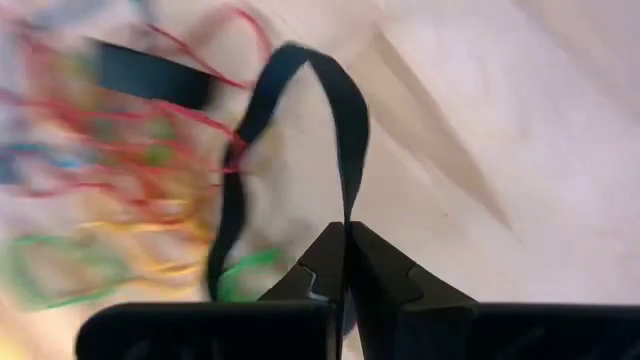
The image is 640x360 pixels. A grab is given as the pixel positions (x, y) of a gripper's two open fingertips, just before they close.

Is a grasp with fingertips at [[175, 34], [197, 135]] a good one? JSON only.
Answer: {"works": true}

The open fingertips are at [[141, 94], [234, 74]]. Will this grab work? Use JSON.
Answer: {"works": false, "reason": "finger_hits_object"}

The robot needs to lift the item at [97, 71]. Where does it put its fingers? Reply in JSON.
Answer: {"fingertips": [[158, 124], [174, 40]]}

